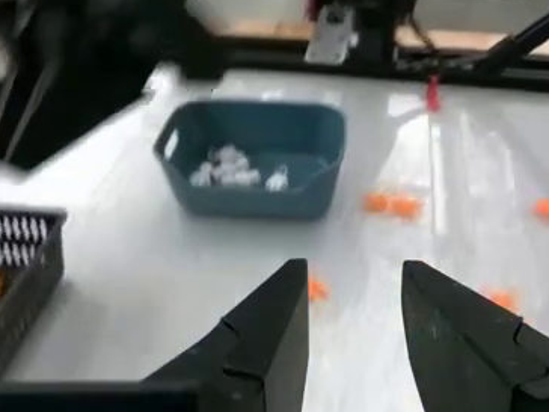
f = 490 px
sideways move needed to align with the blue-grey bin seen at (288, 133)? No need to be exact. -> left by 3 cm
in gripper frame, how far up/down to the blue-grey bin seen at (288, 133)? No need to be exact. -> down by 5 cm
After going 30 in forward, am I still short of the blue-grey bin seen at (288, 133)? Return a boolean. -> false
